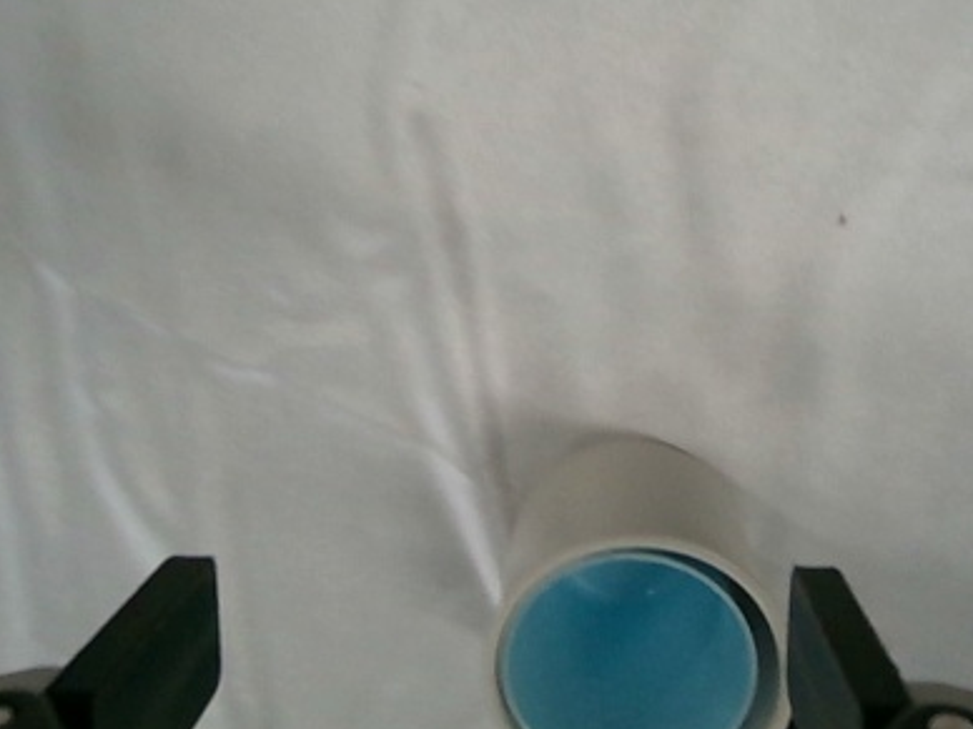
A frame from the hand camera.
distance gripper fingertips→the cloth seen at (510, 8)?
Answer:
~22.7 centimeters
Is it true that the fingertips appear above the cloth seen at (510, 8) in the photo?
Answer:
no
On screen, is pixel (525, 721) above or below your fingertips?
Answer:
below
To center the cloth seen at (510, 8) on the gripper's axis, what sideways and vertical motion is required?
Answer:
1.0 centimeters left, 12.8 centimeters up
